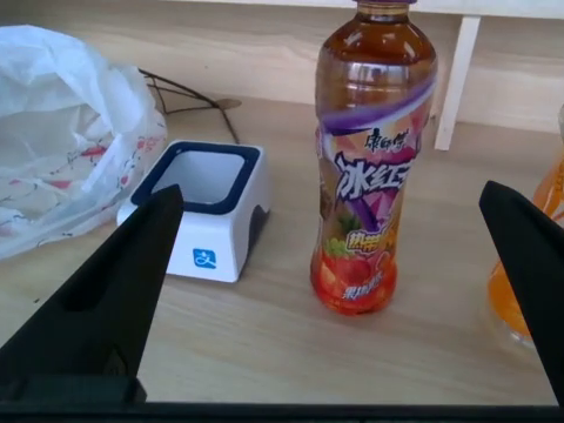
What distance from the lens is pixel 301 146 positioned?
0.507 m

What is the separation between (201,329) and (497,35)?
482 mm

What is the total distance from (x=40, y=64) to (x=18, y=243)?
26.2 centimetres

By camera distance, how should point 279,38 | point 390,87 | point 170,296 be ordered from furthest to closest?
point 279,38 → point 170,296 → point 390,87

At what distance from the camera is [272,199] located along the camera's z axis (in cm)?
40.9

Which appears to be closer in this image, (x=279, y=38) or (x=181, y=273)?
(x=181, y=273)

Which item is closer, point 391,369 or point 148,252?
point 148,252

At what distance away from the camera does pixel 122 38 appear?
2.237ft

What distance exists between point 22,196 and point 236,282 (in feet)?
0.908

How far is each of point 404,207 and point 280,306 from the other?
6.83 inches

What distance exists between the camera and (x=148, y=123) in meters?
0.461

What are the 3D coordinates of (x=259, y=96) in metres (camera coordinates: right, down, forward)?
(-0.037, -0.191, 0.648)

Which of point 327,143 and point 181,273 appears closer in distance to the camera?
point 327,143

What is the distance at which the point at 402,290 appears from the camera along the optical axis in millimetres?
300

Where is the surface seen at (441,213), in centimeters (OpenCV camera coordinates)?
(15.9, 0.2, 37.6)

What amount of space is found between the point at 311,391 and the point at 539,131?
47.7cm

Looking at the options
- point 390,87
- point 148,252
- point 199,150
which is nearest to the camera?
point 148,252

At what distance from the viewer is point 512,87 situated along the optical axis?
19.29 inches

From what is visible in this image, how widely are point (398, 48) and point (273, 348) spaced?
7.92 inches

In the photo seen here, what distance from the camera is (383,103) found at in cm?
18.2

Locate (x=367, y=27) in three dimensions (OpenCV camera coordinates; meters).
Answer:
(0.041, -0.088, 0.183)

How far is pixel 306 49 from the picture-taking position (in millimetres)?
575

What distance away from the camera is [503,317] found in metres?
0.252
